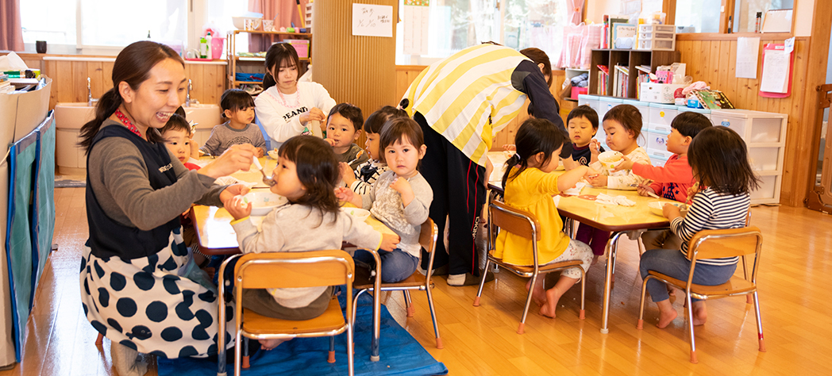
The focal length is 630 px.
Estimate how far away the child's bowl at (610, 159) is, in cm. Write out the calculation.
Endpoints: (598, 159), (623, 159)
Actual size ≈ 12.9 cm
Apparent size = 623 - 598 = 25 px
Depth = focal length · actual size / apparent size = 630 · 12.9 / 25 = 325.1 cm
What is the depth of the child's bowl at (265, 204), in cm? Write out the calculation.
Endpoints: (244, 200), (287, 200)
Actual size ≈ 15.3 cm
Apparent size = 287 - 244 = 43 px
Depth = focal length · actual size / apparent size = 630 · 15.3 / 43 = 224.2 cm
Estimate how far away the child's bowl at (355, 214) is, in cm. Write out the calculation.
Endpoints: (341, 207), (368, 217)
Actual size ≈ 10.1 cm
Apparent size = √((368 - 341)² + (217 - 207)²) = 29 px
Depth = focal length · actual size / apparent size = 630 · 10.1 / 29 = 219.4 cm
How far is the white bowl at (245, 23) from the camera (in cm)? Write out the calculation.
Endpoints: (232, 22), (261, 24)
Actual size ≈ 30.0 cm
Apparent size = √((261 - 232)² + (24 - 22)²) = 29 px
Depth = focal length · actual size / apparent size = 630 · 30.0 / 29 = 651.7 cm
